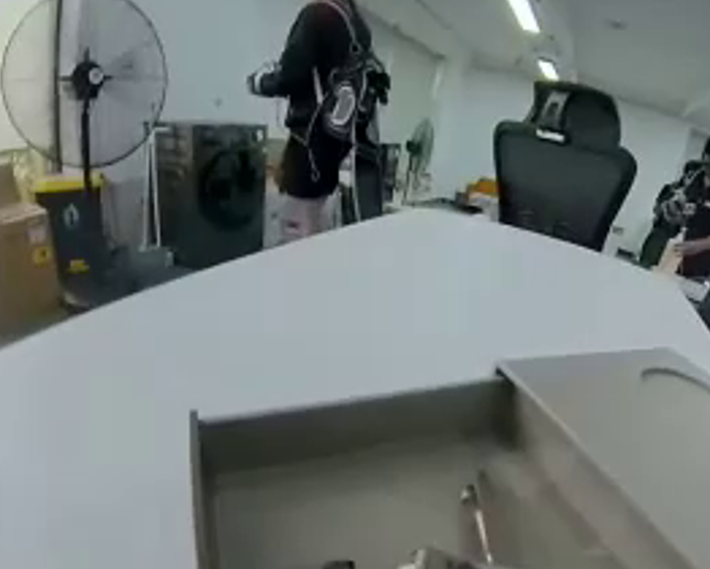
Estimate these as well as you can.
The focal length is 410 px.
Check whether the camera can see a standing fan. Answer: yes
Is the spot at (x=256, y=207) set back farther from the camera than the spot at (x=499, y=161)? Answer: yes
